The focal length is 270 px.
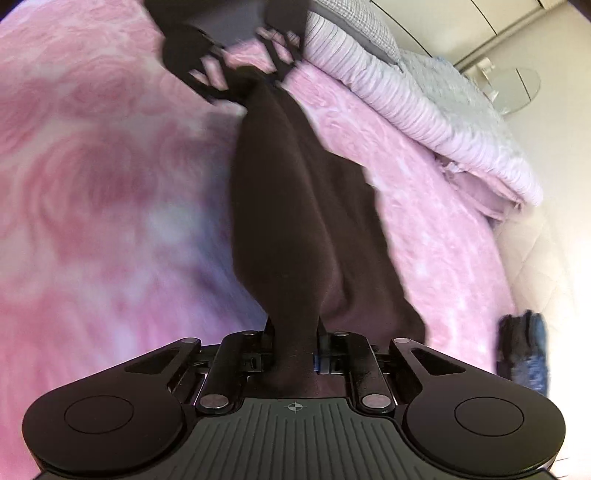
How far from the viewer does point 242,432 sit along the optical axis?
0.048 meters

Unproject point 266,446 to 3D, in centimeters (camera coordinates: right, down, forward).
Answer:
(-0.4, 3.7, 4.4)

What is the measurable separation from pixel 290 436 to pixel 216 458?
16 mm

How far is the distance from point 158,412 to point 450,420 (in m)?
0.066

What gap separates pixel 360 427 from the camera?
0.049 m

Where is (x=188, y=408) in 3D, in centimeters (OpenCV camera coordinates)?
(-2.3, 3.6, 5.6)

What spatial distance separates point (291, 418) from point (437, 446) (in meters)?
0.032

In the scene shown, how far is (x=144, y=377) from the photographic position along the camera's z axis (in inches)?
2.42

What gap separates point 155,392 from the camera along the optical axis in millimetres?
56

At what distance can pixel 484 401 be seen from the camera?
0.047 m

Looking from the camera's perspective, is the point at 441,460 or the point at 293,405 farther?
the point at 293,405

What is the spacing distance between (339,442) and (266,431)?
0.050 feet

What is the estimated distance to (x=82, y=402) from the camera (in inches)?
1.83

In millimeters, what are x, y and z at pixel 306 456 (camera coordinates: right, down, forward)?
(4, 37, 42)

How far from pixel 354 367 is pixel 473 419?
0.038 m

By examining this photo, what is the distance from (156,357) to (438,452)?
0.259ft

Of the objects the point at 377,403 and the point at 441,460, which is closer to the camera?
the point at 441,460

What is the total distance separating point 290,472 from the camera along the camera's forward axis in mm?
37

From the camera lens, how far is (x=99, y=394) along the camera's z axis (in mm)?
51

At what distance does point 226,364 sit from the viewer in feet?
0.244
